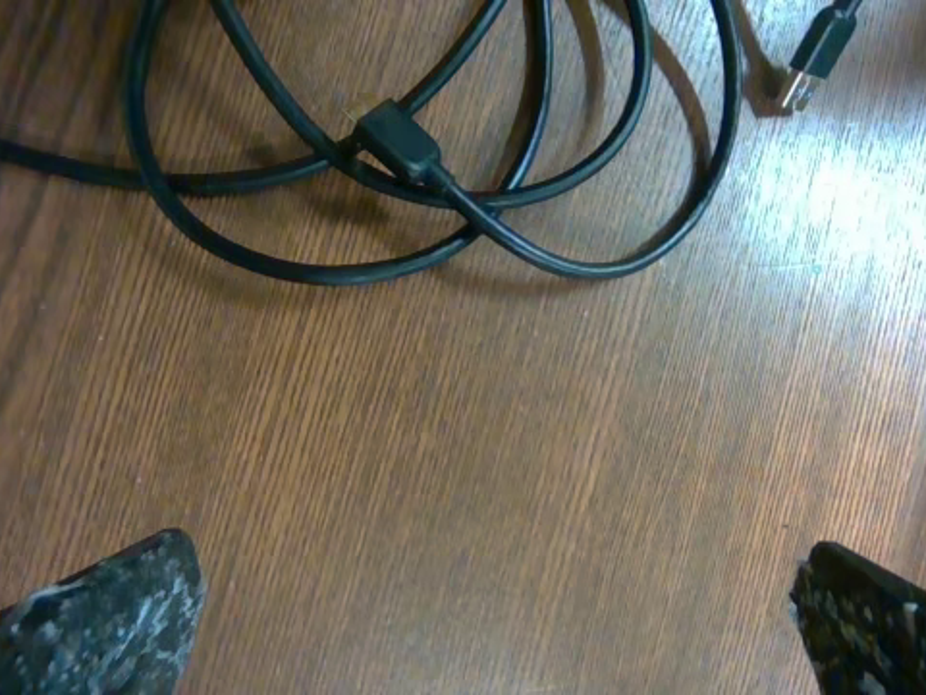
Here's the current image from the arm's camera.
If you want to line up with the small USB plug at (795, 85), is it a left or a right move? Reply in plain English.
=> The lateral correction needed for the small USB plug at (795, 85) is to the right.
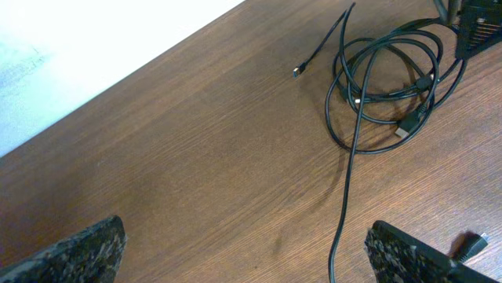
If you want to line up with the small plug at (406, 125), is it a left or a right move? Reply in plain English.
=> The lateral correction needed for the small plug at (406, 125) is to the right.
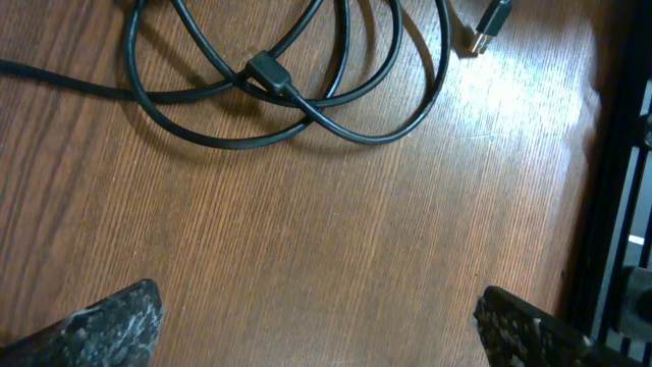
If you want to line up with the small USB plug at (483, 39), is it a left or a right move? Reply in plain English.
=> The lateral correction needed for the small USB plug at (483, 39) is to the right.
